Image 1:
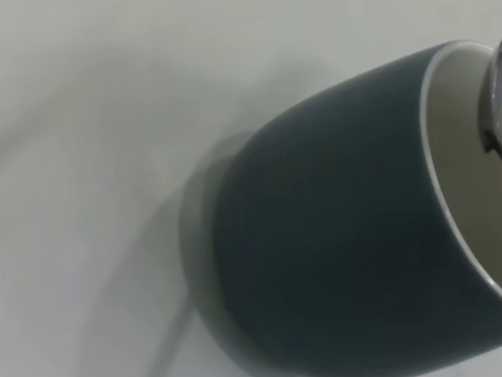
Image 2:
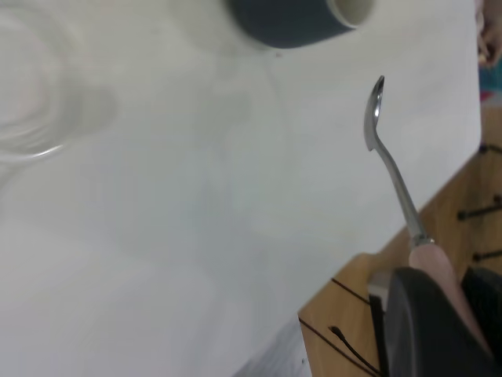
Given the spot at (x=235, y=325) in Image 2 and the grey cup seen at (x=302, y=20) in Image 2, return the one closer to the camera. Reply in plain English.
The nearer one is the grey cup seen at (x=302, y=20) in Image 2.
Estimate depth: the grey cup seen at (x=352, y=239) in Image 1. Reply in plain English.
18.4 centimetres, roughly.
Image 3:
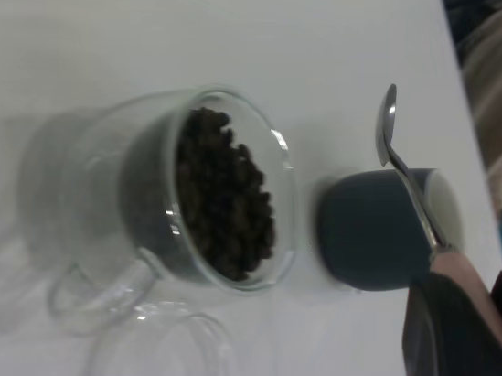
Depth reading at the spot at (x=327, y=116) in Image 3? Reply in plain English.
Approximately 47.6 centimetres.
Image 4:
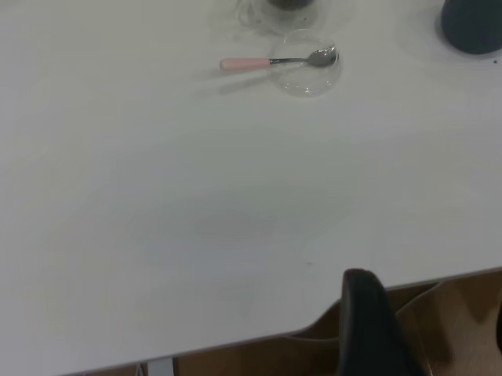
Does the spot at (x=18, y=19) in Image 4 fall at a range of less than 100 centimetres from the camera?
yes
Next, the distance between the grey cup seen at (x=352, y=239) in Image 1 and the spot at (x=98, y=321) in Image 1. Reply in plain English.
approx 7.3 centimetres
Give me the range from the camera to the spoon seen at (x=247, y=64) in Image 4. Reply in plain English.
Roughly 57.0 centimetres.
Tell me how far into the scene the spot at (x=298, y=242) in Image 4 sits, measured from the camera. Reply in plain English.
48.4 centimetres.
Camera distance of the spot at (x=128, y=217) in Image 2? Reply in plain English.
32.6 centimetres from the camera.
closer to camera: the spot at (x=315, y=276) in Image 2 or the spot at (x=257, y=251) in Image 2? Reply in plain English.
That would be the spot at (x=257, y=251) in Image 2.
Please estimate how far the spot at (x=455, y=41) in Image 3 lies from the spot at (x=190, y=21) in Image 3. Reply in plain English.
Roughly 90.0 centimetres.
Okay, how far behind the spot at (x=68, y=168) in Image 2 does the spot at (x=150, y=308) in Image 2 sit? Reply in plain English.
The spot at (x=150, y=308) in Image 2 is farther by 5.4 centimetres.
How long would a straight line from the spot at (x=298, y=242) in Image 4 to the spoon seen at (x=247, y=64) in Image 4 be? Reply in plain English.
It comes to 22.7 centimetres.
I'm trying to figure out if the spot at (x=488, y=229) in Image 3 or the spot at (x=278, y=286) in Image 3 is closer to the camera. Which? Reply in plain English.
The spot at (x=278, y=286) in Image 3 is closest.
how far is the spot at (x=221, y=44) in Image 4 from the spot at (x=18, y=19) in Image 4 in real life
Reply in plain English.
Straight line: 26.1 centimetres.
